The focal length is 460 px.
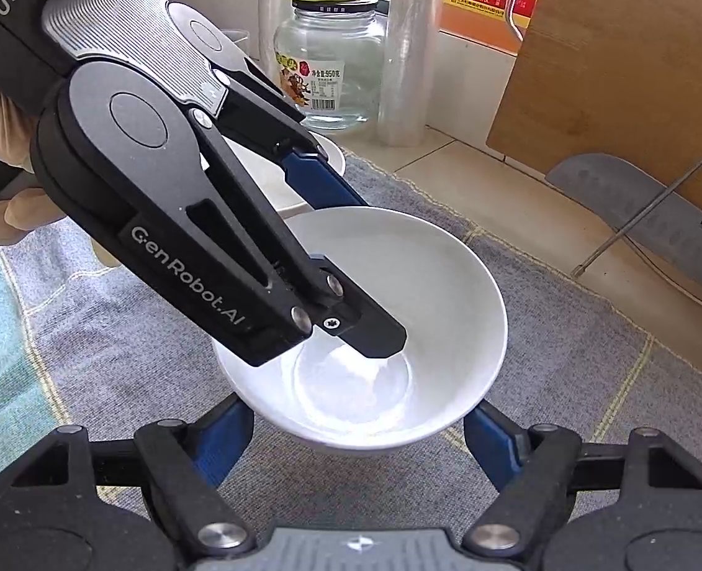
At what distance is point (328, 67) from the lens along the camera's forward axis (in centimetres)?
39.1

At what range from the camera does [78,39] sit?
0.288ft

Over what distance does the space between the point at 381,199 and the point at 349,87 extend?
0.133 metres

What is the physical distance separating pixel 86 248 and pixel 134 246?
0.264m

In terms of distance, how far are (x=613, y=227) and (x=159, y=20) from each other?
0.308 m

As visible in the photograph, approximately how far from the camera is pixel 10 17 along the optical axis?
2.80 inches

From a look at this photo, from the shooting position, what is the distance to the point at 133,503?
7.15 inches

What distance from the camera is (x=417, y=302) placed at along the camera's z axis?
0.583 ft

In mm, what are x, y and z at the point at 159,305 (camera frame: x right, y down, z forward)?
(-121, 12, 273)

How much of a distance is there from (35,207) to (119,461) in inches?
3.81

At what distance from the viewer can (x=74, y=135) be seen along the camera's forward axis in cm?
7.7

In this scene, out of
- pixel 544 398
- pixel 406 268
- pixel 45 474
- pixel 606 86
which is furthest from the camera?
pixel 606 86

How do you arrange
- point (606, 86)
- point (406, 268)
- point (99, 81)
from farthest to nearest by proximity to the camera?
point (606, 86) → point (406, 268) → point (99, 81)

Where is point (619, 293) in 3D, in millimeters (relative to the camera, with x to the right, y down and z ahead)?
(202, 5, 306)

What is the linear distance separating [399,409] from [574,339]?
0.562ft

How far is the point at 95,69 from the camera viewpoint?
0.089 m

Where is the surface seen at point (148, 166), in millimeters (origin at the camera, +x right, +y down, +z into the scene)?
(-44, -26, 90)

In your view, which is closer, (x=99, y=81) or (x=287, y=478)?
(x=99, y=81)

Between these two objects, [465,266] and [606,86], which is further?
[606,86]

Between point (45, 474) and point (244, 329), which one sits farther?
point (244, 329)

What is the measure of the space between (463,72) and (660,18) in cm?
21.0

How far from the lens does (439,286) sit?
174 mm

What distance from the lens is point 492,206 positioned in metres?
0.372
